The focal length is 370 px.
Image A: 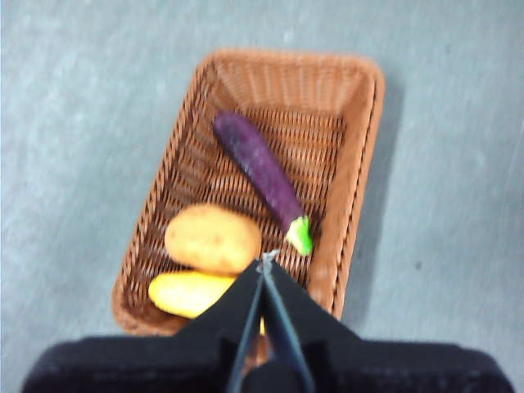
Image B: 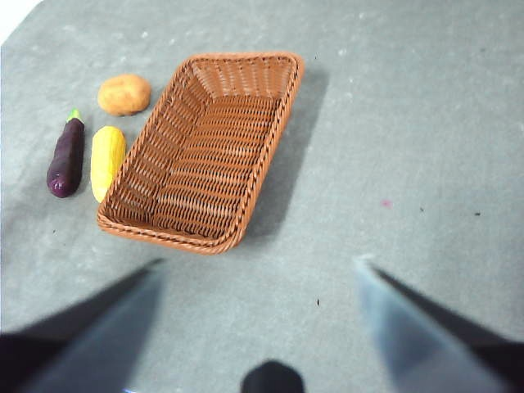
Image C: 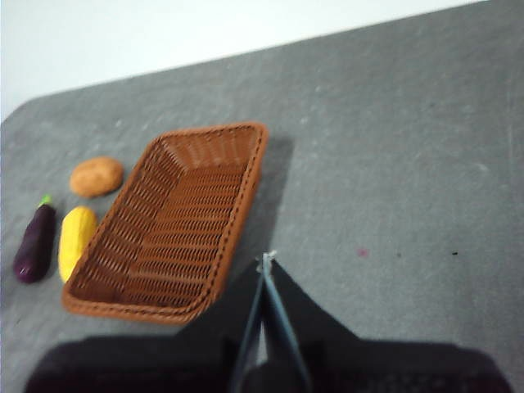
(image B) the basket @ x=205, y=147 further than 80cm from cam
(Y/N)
N
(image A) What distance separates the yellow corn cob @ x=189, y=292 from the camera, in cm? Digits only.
31.2
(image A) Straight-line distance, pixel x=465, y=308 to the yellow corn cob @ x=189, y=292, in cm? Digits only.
23.8
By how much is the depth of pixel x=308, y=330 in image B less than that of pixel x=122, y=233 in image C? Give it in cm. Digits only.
11.7
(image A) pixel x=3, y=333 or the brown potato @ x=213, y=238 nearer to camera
brown potato @ x=213, y=238
